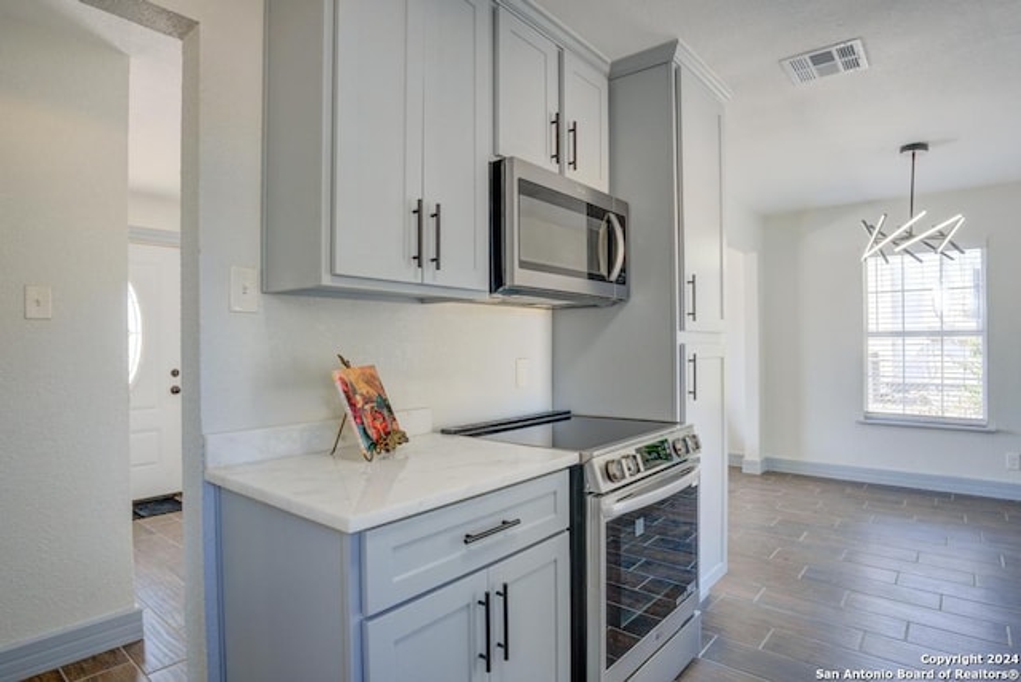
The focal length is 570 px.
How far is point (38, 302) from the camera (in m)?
2.201
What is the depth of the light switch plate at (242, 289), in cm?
160.3
